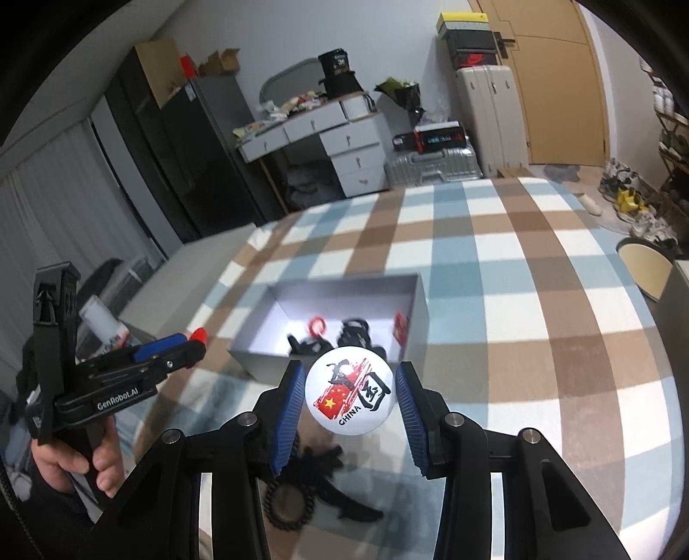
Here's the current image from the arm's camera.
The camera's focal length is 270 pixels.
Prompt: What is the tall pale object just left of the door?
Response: It is a white suitcase standing upright.

Prompt: In terms of depth, which comes first from the camera: the box located at [416, 301] or the point at [392, 341]? Use a full sentence.
Response: Comparing how far the box located at [416, 301] and the point at [392, 341] are from the camera, the nearer is the box located at [416, 301].

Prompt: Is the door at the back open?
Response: No, it's closed.

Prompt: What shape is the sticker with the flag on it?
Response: Round.

